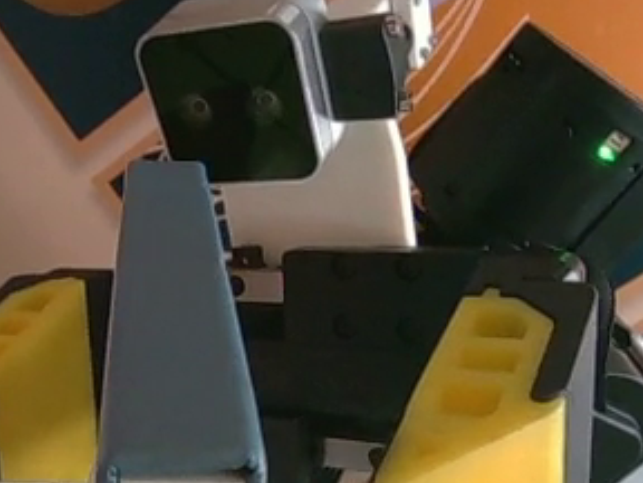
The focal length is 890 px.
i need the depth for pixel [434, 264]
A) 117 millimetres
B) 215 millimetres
B
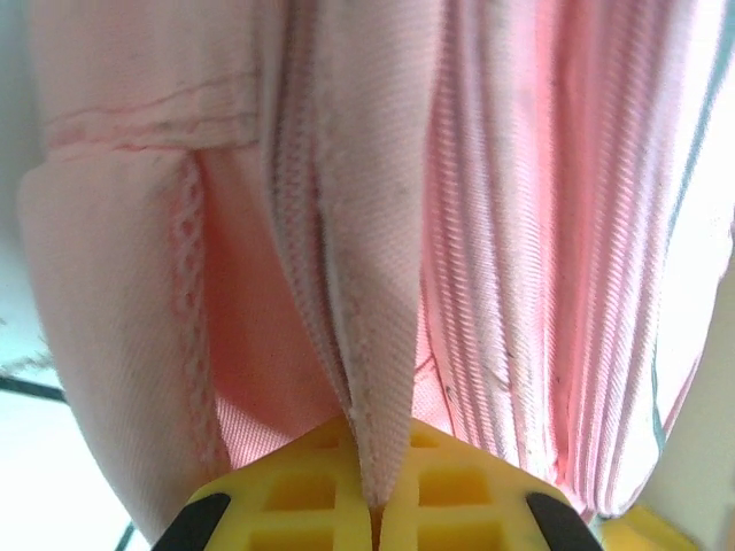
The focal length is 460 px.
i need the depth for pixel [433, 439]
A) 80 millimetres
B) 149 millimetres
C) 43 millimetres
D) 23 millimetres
A
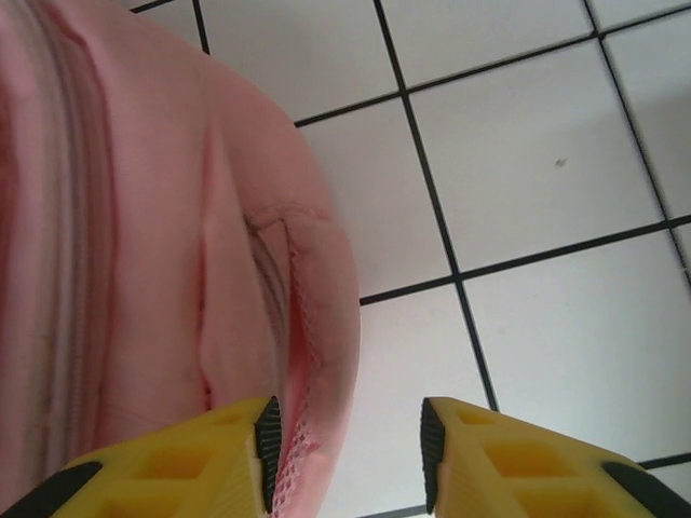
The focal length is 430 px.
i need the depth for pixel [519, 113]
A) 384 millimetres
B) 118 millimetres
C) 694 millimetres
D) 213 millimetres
D
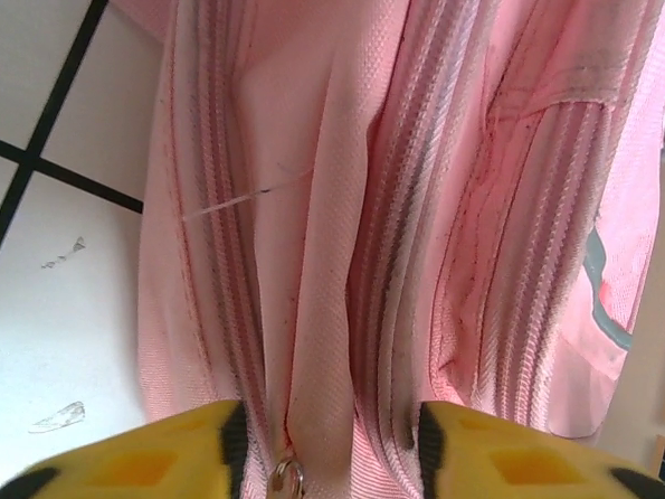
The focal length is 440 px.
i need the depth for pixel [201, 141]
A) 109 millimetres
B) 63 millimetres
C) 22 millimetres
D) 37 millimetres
A
